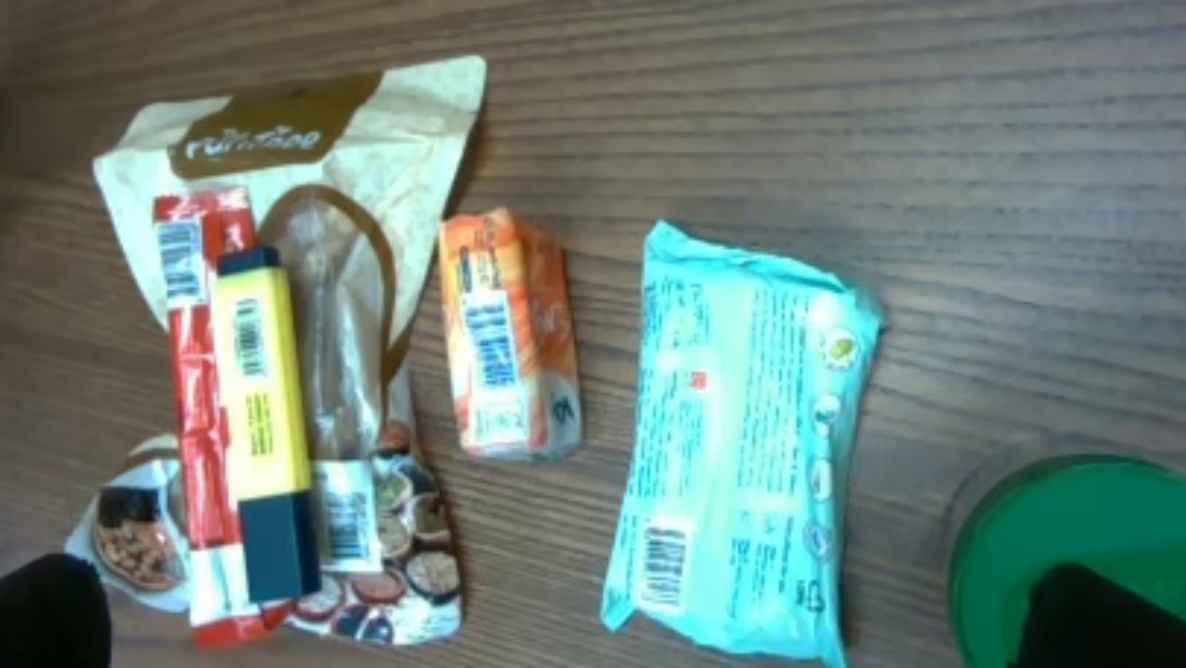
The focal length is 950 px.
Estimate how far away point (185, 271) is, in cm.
33.5
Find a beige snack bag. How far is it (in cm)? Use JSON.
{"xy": [341, 145], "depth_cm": 33.4}
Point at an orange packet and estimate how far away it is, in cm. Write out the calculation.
Position in the image: (499, 253)
Endpoints: (497, 212), (522, 454)
Apparent span = √((522 − 497)² + (454 − 212)²) = 243 px
Physical span ≈ 7.5 cm
Distance from the camera = focal length × physical span ÷ apparent span = 950 × 7.5 ÷ 243 = 29.3 cm
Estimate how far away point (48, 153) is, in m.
0.44
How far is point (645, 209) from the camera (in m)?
0.33
